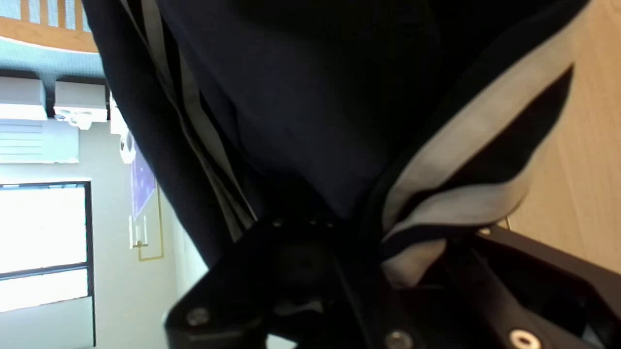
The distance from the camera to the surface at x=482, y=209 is 99 mm.
